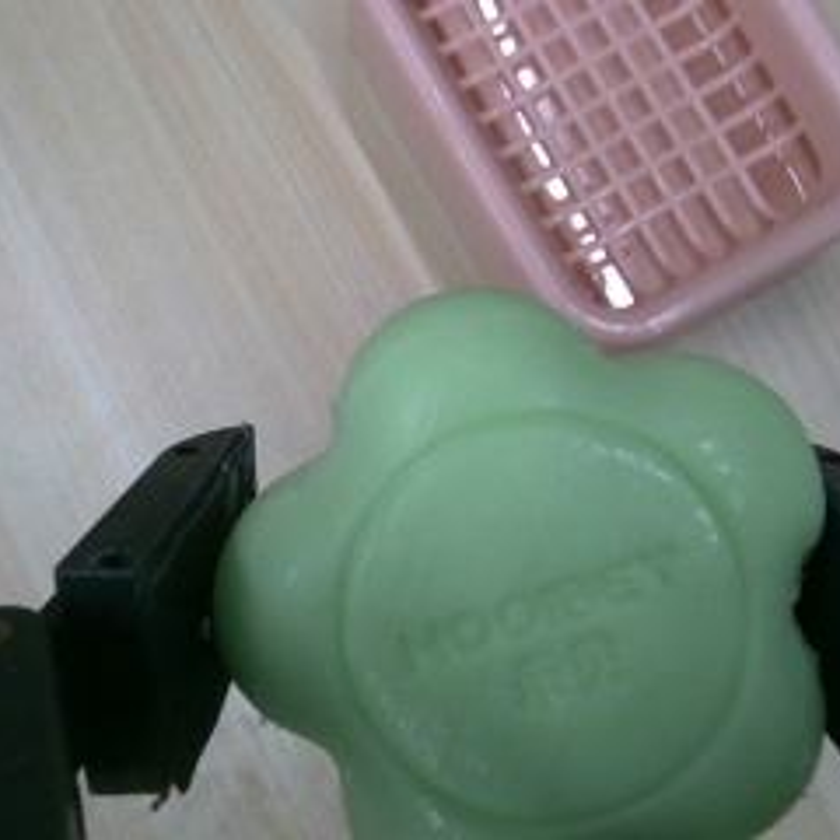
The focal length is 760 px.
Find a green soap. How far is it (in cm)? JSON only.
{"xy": [509, 582], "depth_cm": 6.7}
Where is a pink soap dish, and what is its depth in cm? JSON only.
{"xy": [649, 138], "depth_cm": 18.1}
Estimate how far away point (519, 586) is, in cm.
6.7
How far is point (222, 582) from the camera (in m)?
0.077
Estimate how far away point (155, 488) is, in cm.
7.9
